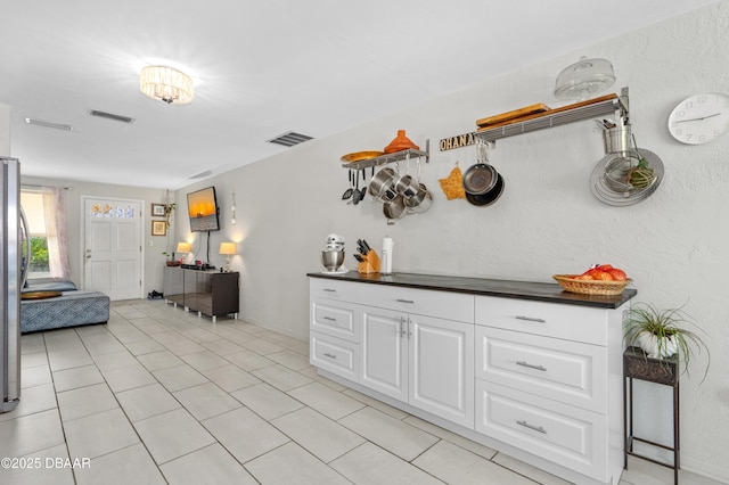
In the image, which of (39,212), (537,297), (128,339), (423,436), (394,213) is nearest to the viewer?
(537,297)

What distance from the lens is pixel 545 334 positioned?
1766 mm

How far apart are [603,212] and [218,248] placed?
5.69 m

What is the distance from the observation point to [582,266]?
2.14 m

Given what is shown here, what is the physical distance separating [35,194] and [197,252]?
2.94 meters

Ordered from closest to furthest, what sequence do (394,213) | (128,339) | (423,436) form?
(423,436) → (394,213) → (128,339)

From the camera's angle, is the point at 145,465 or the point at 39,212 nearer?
the point at 145,465

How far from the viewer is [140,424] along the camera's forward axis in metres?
2.28

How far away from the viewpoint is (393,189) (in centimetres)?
306

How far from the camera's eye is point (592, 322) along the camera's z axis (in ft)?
5.33

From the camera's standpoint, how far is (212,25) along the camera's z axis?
1975 millimetres

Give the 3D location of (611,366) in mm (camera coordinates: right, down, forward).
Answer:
(1156, 579, 1645)

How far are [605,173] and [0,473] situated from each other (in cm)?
362

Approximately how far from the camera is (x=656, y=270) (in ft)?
6.26

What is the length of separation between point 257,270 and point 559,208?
13.2ft

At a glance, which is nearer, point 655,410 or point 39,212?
point 655,410

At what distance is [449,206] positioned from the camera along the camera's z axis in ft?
9.15

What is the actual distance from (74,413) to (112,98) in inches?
96.6

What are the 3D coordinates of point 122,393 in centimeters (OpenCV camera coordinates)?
(-190, 119, 276)

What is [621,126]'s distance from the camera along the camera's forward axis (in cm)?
192

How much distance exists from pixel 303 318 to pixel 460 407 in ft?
8.31

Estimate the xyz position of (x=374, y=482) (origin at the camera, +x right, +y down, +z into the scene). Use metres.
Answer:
(0.05, 1.19, 1.74)

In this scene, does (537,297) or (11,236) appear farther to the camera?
(11,236)
